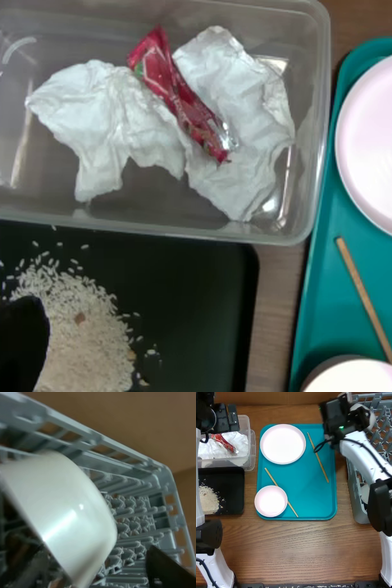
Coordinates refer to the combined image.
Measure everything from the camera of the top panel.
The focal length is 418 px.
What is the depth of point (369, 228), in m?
0.401
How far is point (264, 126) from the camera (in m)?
0.384
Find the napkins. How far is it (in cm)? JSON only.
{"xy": [114, 133], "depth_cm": 37.8}
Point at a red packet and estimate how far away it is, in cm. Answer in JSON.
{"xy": [180, 92], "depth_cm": 36.3}
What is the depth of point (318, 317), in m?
0.393
